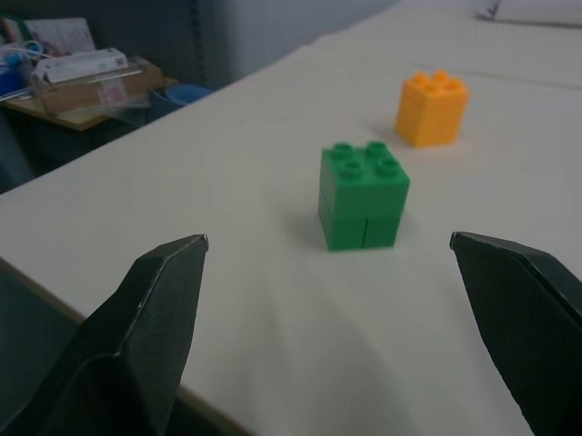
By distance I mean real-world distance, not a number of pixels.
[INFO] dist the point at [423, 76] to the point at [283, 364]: 22 centimetres
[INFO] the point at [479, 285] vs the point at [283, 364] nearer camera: the point at [479, 285]
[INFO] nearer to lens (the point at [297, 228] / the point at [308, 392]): the point at [308, 392]
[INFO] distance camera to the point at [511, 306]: 7 centimetres
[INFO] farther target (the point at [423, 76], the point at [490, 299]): the point at [423, 76]
